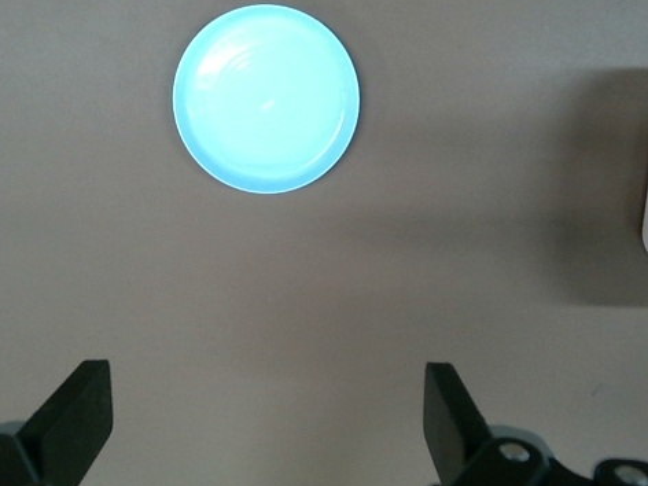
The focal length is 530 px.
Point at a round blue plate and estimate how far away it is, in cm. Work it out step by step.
Location: (267, 95)
Endpoints: (266, 4), (266, 192)
Span in the image = 192 - 4 = 188 px
True span ~ 18.6 cm
Depth = focal length * true span / span in the image = 530 * 18.6 / 188 = 52.4 cm
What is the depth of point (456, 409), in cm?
12.3
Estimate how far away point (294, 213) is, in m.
0.57
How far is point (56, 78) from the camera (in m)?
0.55
